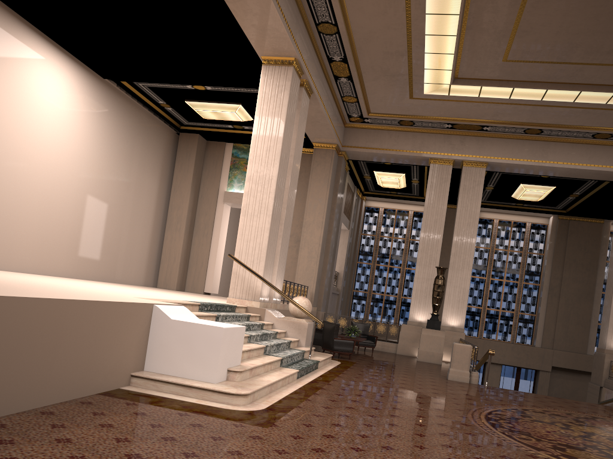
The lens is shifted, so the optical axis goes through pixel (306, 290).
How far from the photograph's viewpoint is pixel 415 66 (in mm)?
12861

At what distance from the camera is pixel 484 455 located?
204 inches

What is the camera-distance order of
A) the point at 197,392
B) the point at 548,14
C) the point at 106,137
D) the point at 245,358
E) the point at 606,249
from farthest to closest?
1. the point at 606,249
2. the point at 106,137
3. the point at 548,14
4. the point at 245,358
5. the point at 197,392

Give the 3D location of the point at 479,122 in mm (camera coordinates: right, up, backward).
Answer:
(5156, 4980, -15690)

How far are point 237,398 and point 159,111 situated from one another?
43.2 feet

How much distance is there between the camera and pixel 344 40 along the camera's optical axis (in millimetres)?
11940

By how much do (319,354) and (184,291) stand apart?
7.95 m

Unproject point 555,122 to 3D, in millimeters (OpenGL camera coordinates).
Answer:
(7096, 4793, -15046)

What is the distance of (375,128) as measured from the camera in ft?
56.4

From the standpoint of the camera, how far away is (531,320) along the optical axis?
75.3 feet

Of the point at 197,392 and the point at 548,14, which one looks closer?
the point at 197,392

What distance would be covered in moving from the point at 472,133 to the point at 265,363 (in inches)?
481

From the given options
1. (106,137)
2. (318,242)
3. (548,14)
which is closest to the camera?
(548,14)

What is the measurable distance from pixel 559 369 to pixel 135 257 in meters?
17.6

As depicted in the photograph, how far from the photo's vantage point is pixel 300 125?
490 inches

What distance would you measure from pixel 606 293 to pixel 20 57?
1687cm

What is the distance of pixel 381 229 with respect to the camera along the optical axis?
24.5m

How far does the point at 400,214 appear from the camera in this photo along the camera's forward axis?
24352 millimetres

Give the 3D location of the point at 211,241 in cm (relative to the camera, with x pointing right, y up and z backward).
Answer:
(-332, 170, -1836)

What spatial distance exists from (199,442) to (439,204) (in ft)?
46.3

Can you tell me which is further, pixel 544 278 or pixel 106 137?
pixel 544 278

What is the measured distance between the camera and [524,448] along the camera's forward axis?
5.78 metres

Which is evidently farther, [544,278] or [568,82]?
[544,278]
